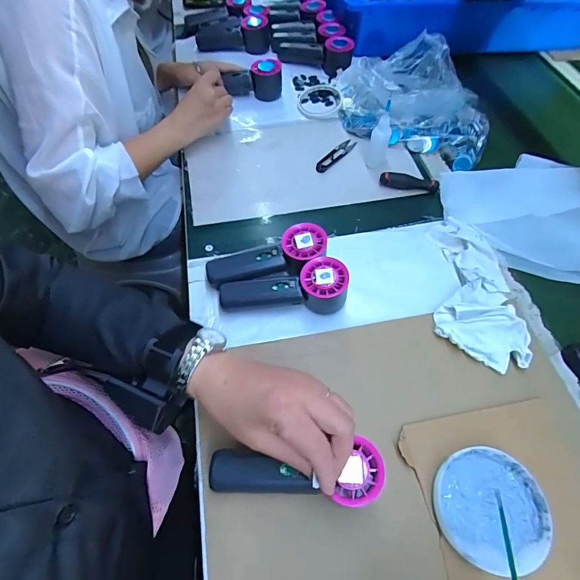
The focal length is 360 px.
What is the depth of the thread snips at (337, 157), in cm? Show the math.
Edge pixels: (316, 171), (355, 140)
True size ≈ 8.4 cm
Size in the image = √((355 − 316)² + (171 − 140)²) = 50 px
Depth = focal length × true size / size in the image = 360 × 8.4 / 50 = 60.5 cm
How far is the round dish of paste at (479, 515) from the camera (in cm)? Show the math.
Edge pixels: (492, 447), (492, 574)
True size ≈ 12.0 cm
Size in the image = 574 − 447 = 127 px
Depth = focal length × true size / size in the image = 360 × 12.0 / 127 = 34.0 cm
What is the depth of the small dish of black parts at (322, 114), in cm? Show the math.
Edge pixels: (297, 101), (341, 101)
True size ≈ 8.5 cm
Size in the image = 341 − 297 = 44 px
Depth = focal length × true size / size in the image = 360 × 8.5 / 44 = 69.5 cm
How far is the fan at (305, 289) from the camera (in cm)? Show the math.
Edge pixels: (221, 286), (348, 286)
True size ≈ 15.7 cm
Size in the image = 348 − 221 = 127 px
Depth = focal length × true size / size in the image = 360 × 15.7 / 127 = 44.5 cm
